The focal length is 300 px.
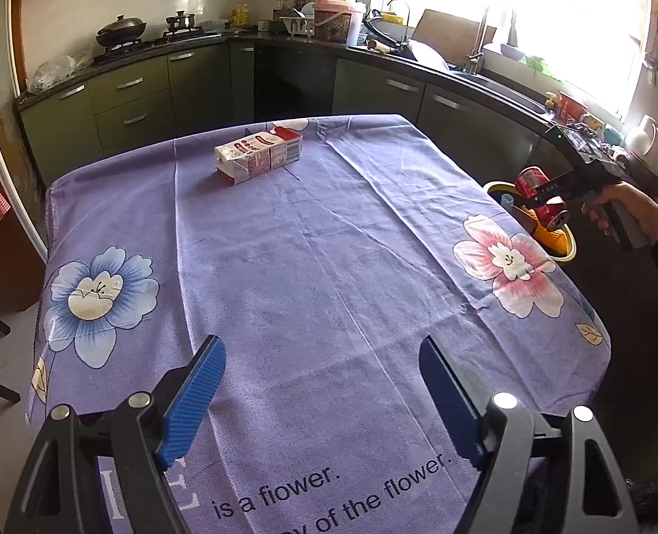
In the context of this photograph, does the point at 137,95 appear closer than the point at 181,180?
No

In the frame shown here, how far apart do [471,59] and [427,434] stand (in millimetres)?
1319

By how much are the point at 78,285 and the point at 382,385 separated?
301 millimetres

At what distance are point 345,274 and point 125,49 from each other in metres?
1.908

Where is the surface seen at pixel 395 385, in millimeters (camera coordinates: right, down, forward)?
(50, 89, 209)

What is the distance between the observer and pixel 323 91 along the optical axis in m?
1.128

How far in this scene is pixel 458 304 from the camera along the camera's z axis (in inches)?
10.50

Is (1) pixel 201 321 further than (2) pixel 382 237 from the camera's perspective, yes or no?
No

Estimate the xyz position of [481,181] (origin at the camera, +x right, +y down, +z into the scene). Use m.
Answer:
(0.496, -0.275, 0.858)

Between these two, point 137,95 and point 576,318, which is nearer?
point 576,318

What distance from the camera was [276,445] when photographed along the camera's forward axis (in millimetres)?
171

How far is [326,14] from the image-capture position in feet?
3.035

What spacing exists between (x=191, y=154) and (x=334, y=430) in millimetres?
404

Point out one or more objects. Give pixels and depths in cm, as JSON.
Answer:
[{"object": "purple flowered cloth", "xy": [315, 260], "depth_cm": 28.5}, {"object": "can", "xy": [532, 182], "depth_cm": 40.3}, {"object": "bin", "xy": [564, 245], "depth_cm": 45.9}]

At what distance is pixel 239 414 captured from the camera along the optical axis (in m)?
0.181

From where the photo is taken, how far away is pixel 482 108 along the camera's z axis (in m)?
0.725

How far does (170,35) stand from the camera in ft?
4.055

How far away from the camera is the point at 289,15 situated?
1.245m
